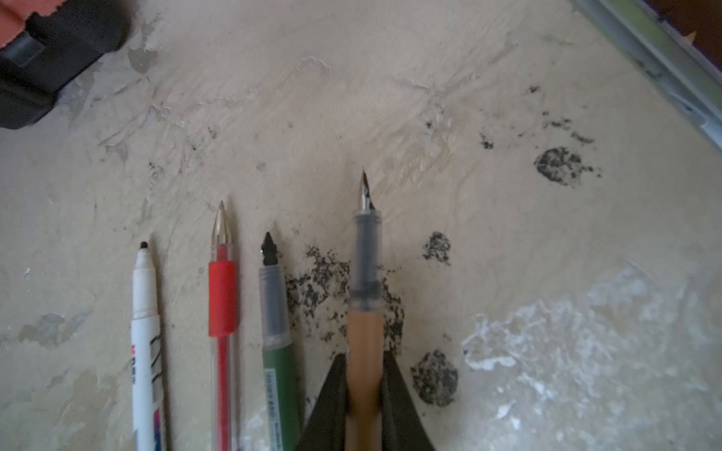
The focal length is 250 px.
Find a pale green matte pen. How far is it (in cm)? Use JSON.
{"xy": [279, 365], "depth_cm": 9.9}
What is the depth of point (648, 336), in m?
0.09
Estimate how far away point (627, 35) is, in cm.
11.0
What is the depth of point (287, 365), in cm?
10.1
